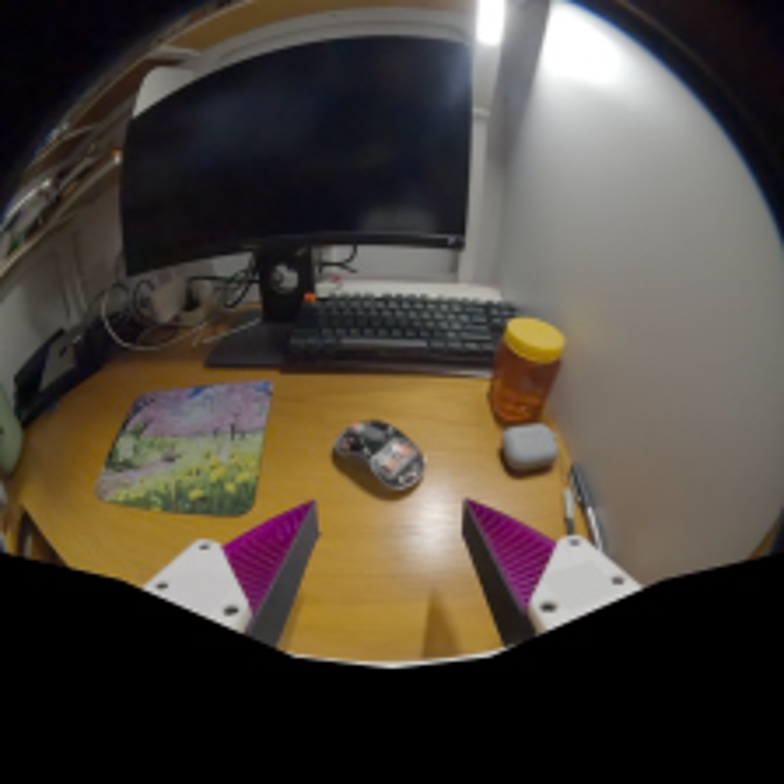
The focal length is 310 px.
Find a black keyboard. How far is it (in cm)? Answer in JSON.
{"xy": [421, 334], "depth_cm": 43.1}
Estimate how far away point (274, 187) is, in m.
0.299
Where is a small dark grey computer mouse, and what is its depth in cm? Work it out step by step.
Position in the image: (393, 460)
Edges: (347, 430), (418, 474)
Apparent size = sqrt((418 - 347)^2 + (474 - 430)^2) = 84 px
Real size ≈ 8.6 cm
Distance = focal length * real size / apparent size = 310 * 8.6 / 84 = 31.7 cm
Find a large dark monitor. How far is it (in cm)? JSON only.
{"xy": [348, 141], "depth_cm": 26.8}
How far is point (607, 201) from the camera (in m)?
0.212
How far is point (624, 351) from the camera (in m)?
0.232
